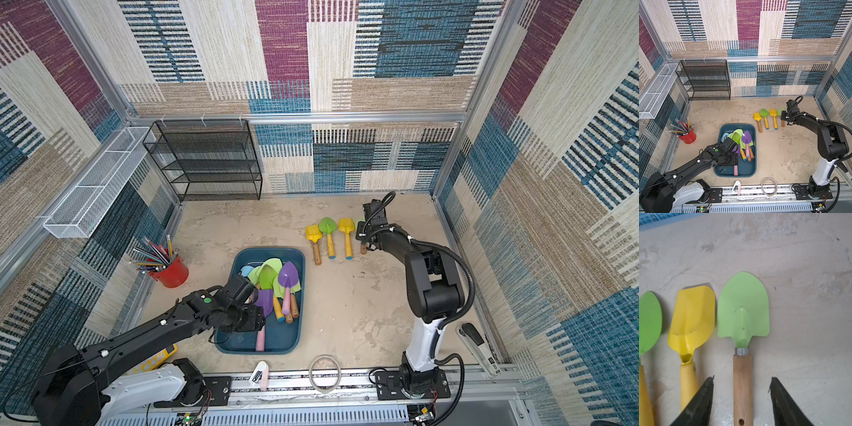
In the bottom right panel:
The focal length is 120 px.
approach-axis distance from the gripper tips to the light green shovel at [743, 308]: 8.5 cm.
